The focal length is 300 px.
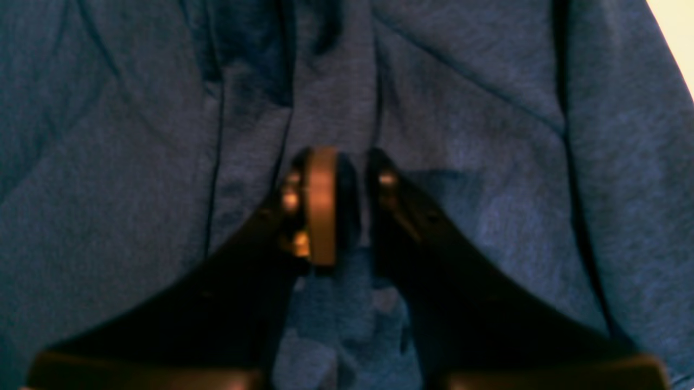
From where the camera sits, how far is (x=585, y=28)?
90 millimetres

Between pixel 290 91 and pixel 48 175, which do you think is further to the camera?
pixel 48 175

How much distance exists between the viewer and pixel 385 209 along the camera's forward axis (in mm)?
84

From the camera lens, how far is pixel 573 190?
11.0cm

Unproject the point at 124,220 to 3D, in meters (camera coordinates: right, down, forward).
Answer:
(-0.118, 0.014, 0.157)

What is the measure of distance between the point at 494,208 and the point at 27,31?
0.247 meters

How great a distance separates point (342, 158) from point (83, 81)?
0.146 m

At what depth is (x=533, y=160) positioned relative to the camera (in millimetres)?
112

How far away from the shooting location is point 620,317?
110 mm

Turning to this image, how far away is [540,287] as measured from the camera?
121mm

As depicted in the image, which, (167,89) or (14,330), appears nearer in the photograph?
(167,89)

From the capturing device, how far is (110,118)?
14.9 centimetres

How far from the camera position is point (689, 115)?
9.9 cm

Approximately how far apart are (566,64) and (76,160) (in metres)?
0.225

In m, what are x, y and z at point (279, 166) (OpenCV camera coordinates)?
(-0.027, -0.012, 0.120)

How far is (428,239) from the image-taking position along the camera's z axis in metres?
0.070

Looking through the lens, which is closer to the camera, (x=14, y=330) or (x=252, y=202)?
(x=252, y=202)

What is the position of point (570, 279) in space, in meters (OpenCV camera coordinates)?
(0.090, 0.034, 0.119)

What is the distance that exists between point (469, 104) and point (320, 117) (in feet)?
0.183

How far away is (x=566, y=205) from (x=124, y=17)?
0.687ft

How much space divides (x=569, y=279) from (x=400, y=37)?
11.5 centimetres
